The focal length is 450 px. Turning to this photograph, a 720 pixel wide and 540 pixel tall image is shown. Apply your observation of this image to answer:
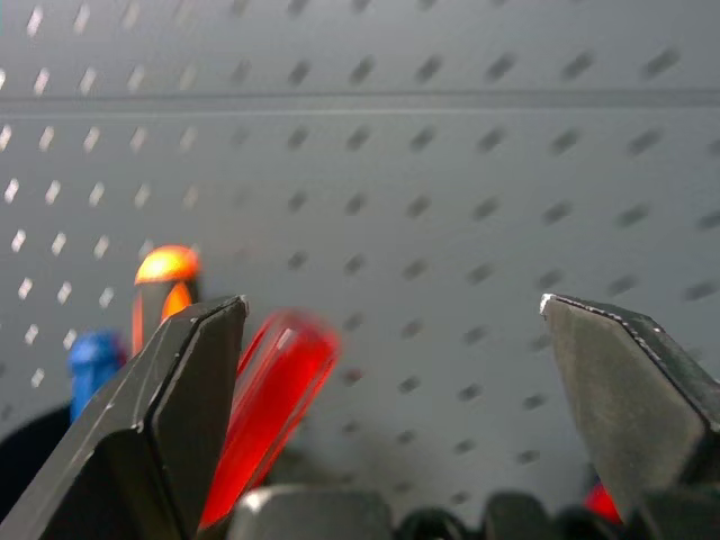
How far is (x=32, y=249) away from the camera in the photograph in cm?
19.9

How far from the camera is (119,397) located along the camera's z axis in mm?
63

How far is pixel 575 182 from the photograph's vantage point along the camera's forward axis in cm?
16.5

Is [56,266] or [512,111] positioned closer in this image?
[512,111]

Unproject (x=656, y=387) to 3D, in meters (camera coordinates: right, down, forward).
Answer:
(0.046, 0.018, 0.069)

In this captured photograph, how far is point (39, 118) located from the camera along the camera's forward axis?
192 millimetres

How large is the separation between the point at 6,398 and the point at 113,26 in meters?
0.18

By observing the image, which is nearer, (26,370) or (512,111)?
(512,111)

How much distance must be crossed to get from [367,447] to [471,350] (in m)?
0.06

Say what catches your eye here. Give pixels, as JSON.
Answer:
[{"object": "screwdriver handles", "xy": [264, 393]}]

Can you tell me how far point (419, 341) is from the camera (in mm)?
181

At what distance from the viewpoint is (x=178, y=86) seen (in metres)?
0.18

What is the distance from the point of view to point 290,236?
184mm

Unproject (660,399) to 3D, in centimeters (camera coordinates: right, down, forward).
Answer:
(4.7, 2.0, 6.8)

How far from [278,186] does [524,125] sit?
0.10m

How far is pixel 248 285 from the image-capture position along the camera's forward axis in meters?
0.19

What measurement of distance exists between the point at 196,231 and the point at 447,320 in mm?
111
